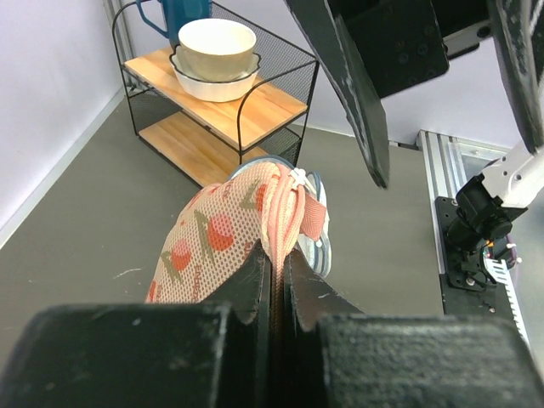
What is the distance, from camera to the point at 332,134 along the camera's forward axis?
2.533 feet

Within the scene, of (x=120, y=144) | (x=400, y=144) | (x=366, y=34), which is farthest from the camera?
(x=400, y=144)

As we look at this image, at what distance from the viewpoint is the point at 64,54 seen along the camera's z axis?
608mm

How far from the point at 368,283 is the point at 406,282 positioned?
68 mm

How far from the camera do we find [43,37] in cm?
55.8

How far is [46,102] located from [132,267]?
1.132 ft

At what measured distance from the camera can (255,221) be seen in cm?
16.1

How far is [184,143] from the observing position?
0.680 metres

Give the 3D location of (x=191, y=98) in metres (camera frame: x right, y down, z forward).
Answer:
(-0.134, -0.168, 0.522)

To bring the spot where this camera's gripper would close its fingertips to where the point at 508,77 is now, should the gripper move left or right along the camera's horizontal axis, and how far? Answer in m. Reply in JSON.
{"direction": "right", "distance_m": 0.082}

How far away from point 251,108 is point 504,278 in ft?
1.731

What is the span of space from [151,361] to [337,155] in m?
0.724

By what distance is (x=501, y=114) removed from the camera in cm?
75.0

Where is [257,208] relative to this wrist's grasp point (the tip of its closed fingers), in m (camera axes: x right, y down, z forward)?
(-0.010, -0.017, 0.012)

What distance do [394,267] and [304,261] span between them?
0.503 meters

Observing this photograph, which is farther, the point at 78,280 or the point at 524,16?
the point at 78,280

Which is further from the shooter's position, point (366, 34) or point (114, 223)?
point (114, 223)

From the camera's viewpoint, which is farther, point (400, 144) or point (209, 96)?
point (400, 144)

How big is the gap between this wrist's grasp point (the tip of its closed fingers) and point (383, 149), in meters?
0.067

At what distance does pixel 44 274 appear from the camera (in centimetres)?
49.5

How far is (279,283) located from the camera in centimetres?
9.4

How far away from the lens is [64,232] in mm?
542

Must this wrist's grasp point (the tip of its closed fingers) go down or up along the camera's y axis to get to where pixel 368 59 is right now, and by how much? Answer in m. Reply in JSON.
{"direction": "up", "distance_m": 0.100}

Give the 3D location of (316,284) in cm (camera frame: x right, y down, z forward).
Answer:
(1.1, 2.2, 9.2)

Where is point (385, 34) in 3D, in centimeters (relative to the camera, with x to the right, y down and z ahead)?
(5.8, -9.0, 17.5)

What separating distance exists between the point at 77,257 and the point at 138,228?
99mm

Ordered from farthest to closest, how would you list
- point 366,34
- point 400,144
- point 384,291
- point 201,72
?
1. point 400,144
2. point 384,291
3. point 201,72
4. point 366,34
